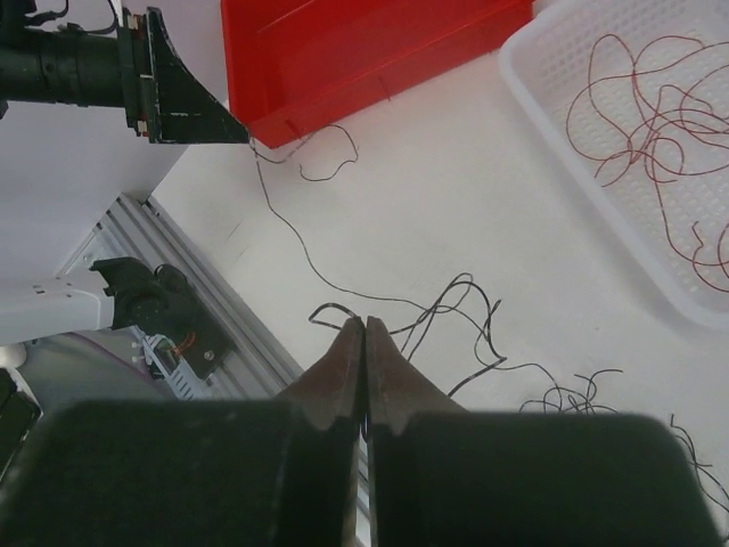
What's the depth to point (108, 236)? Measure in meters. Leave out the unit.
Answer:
0.790
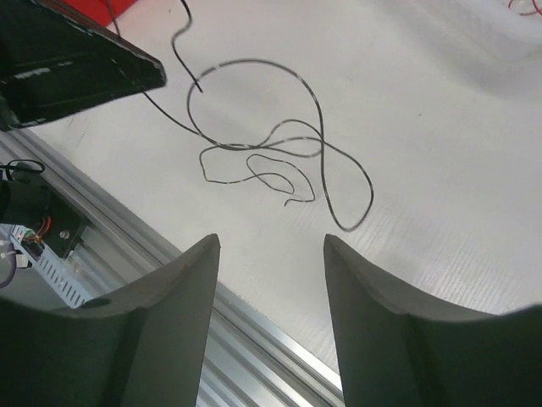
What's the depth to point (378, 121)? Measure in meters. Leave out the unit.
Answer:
0.339
